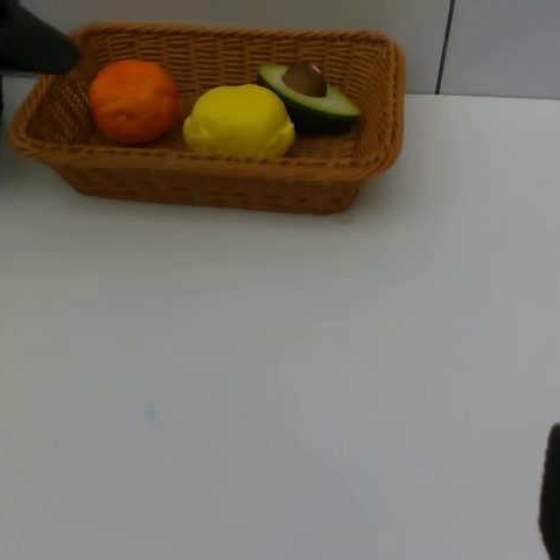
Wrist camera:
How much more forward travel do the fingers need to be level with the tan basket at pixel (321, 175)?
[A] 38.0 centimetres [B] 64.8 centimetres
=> [A] 38.0 centimetres
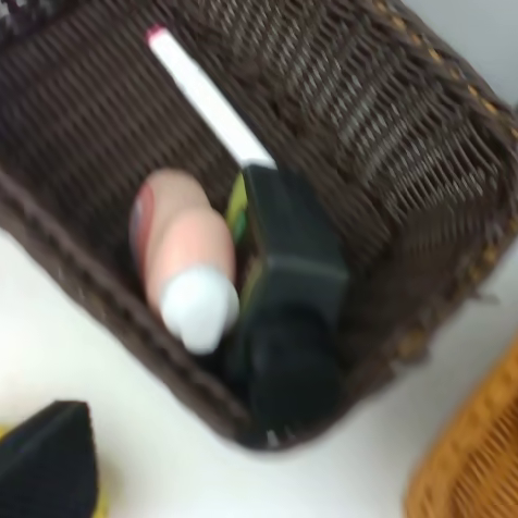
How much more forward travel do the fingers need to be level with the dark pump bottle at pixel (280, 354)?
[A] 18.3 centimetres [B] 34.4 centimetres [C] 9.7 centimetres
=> [C] 9.7 centimetres
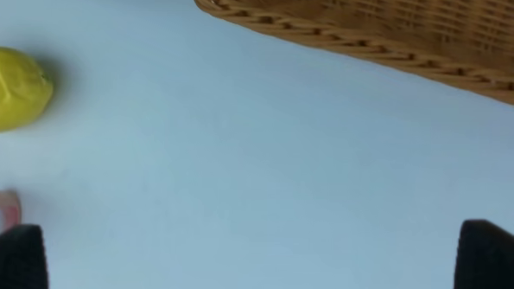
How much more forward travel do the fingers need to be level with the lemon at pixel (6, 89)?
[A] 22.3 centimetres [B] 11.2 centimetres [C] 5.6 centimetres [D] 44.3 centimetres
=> [A] 22.3 centimetres
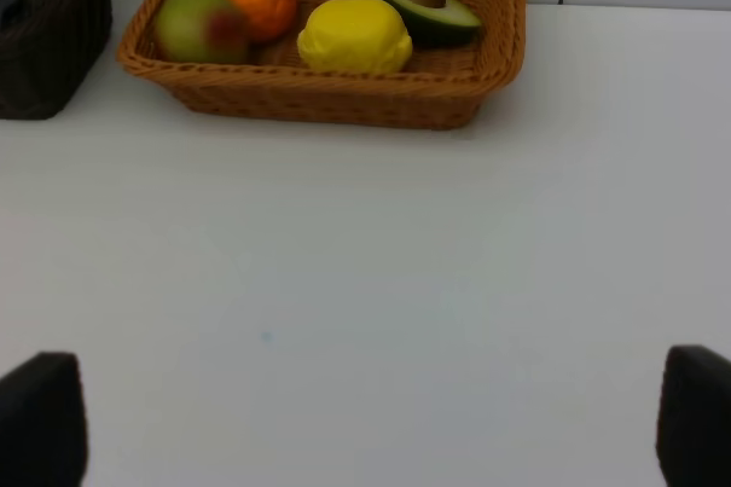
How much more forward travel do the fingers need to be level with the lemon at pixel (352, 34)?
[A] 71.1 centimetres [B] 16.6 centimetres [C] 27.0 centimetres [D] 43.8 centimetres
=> [D] 43.8 centimetres
